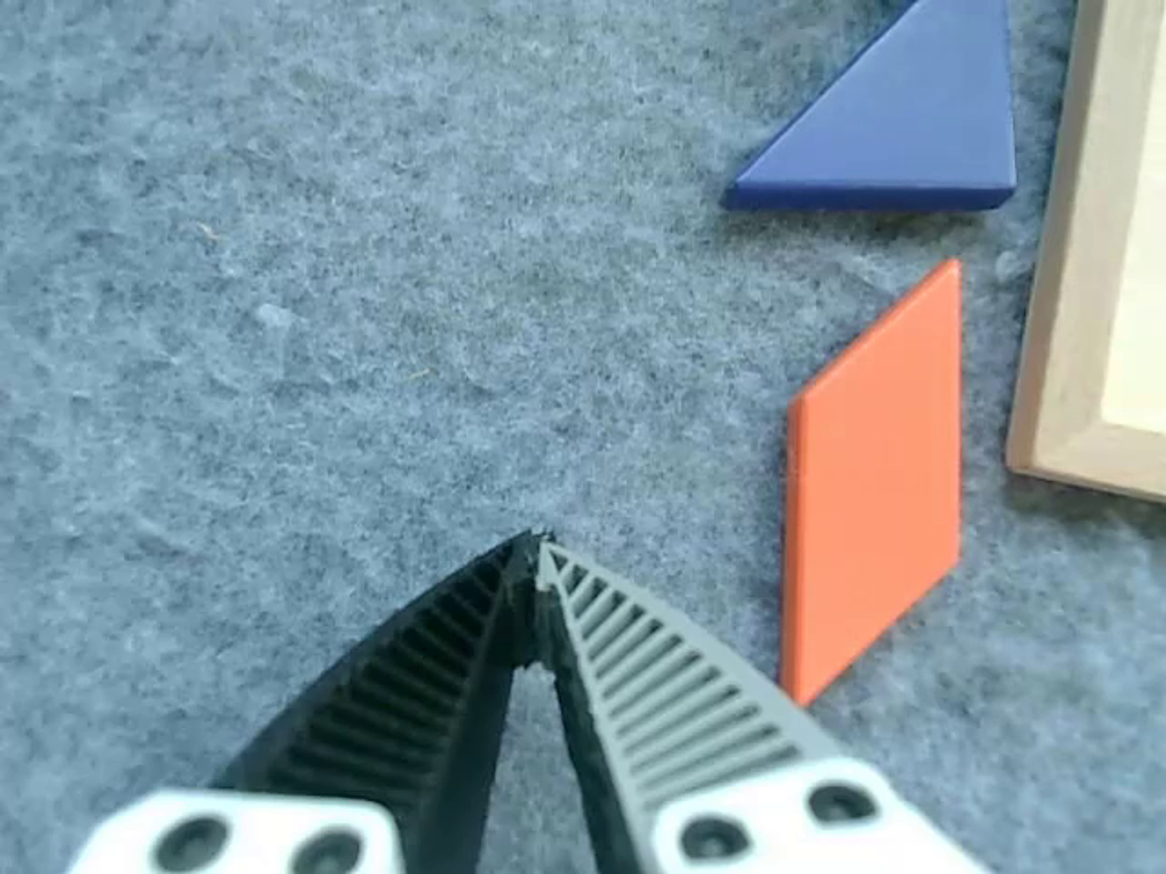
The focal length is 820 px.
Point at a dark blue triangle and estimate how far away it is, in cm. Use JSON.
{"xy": [911, 119], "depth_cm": 13.1}
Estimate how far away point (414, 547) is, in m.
0.13
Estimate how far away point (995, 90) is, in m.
0.13
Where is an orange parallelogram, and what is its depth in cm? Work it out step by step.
Location: (873, 481)
Endpoints: (788, 480), (961, 484)
Size in pixels = sqrt((961 - 788)^2 + (484 - 480)^2) = 173 px
Actual size ≈ 2.6 cm
Depth = focal length * actual size / size in pixels = 820 * 2.6 / 173 = 12.3 cm
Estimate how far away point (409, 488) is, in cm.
13.5
